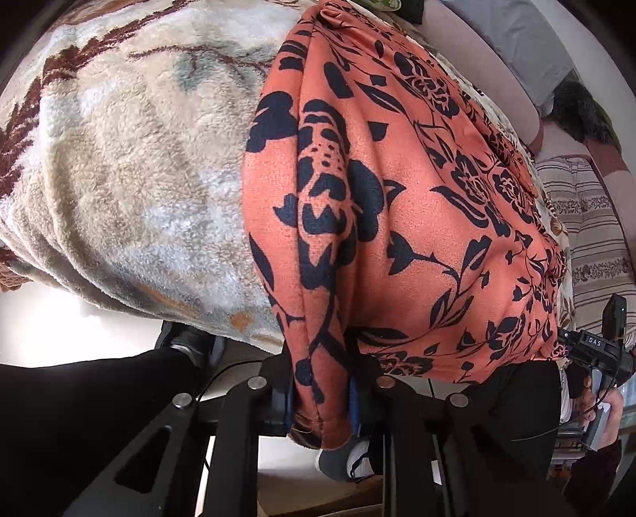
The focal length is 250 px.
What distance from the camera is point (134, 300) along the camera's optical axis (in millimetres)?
109

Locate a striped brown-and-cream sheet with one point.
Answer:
(592, 230)

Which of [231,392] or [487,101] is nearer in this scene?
[231,392]

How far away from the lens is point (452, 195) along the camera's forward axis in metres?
0.109

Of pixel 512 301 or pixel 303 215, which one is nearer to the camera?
pixel 303 215

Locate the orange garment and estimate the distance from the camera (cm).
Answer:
(417, 222), 10.1 cm

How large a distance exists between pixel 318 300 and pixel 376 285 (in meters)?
0.038

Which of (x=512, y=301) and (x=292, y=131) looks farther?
(x=512, y=301)

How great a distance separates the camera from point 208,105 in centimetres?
7.0

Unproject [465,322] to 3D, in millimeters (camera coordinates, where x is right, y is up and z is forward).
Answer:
(95, -31, 133)

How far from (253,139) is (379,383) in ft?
0.300

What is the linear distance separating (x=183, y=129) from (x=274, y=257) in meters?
0.061

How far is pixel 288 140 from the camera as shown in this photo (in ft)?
0.221

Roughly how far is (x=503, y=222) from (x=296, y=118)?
0.150 meters

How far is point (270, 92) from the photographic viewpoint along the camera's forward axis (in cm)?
7.1

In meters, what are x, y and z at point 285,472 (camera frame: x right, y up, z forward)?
(-0.070, -0.433, 0.400)

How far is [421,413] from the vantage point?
6.4 centimetres

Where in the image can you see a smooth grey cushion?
[516, 43]

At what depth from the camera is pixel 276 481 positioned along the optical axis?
38.5 cm

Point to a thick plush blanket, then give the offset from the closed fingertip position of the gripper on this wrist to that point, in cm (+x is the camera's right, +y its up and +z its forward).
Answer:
(131, 167), offset (-6.7, 7.3, -6.7)

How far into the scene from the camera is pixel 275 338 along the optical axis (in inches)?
5.18
